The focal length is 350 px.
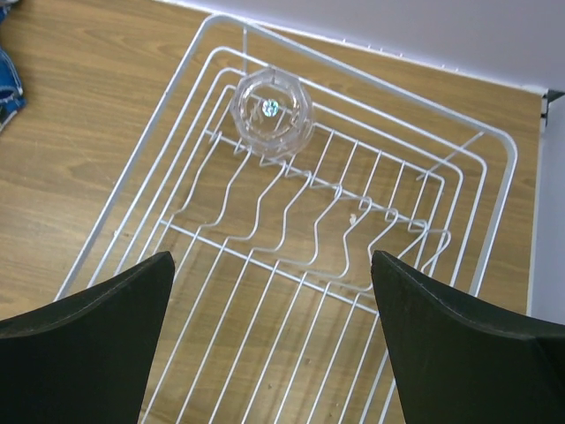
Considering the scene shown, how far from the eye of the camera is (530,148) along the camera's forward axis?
1.447 feet

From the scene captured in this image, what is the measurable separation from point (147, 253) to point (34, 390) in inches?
12.85

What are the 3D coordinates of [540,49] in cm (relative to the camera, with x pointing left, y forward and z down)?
(-30.2, 40.5, -19.5)

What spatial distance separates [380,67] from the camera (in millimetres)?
442

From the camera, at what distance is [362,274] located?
15.50 inches

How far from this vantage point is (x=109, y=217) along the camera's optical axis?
0.382m

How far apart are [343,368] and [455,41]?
406 mm

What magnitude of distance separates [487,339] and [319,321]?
331 mm

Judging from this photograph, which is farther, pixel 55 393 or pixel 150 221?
pixel 150 221

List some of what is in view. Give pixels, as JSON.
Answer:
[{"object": "clear glass", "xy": [271, 109]}]

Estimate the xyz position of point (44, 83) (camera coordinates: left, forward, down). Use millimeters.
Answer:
(283, 403, -153)

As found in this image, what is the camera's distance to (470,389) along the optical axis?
0.070m

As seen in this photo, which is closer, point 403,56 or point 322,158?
point 322,158

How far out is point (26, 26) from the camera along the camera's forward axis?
0.413 metres

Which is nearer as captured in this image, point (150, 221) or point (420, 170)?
point (150, 221)

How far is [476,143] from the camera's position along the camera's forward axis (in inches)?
17.11

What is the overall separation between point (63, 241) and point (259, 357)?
24.7cm

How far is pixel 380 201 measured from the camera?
1.344 ft
